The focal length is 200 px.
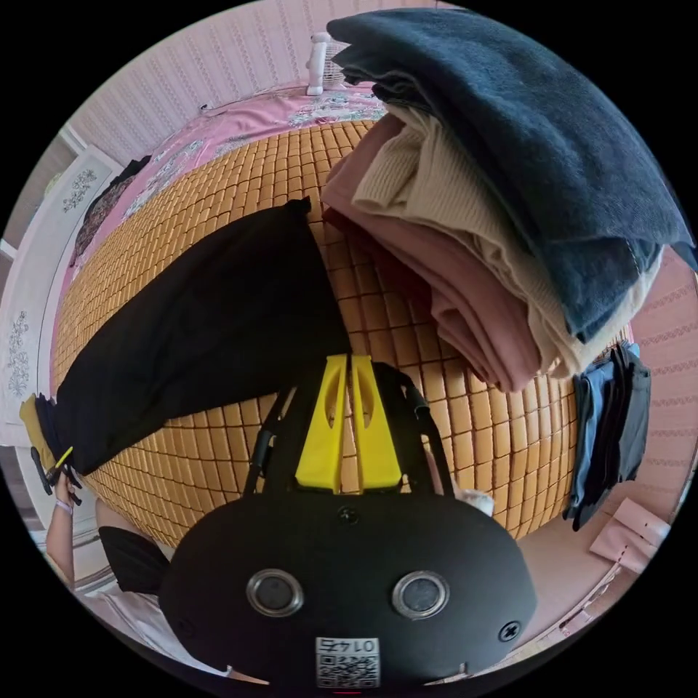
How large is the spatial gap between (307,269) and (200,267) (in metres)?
0.153

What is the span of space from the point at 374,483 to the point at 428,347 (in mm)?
156

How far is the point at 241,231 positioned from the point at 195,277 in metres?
0.085

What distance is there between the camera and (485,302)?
90mm

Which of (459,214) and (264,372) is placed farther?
(264,372)

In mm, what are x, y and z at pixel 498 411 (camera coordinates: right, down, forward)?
(155, 56, 174)

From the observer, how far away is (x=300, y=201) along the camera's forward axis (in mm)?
222

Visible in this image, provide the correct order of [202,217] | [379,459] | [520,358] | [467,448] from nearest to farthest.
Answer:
1. [379,459]
2. [520,358]
3. [467,448]
4. [202,217]

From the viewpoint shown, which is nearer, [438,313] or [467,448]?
[438,313]

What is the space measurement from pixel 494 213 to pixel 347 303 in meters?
0.152

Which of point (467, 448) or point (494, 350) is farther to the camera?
point (467, 448)

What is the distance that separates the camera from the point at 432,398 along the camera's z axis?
183 millimetres

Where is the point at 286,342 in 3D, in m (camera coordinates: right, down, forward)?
(-0.062, -0.014, 0.196)

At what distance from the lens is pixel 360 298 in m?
0.200

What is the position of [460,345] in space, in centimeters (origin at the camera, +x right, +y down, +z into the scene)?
(7.2, -0.7, 12.1)

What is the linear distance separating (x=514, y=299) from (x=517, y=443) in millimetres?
175

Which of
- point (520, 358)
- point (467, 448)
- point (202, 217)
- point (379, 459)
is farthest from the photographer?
point (202, 217)

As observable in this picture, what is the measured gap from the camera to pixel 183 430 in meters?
0.191

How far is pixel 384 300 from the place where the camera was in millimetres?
198

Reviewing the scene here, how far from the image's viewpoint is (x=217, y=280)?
0.208 meters

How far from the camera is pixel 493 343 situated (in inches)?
3.72

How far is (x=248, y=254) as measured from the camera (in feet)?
0.688

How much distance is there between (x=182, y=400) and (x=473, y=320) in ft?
0.959
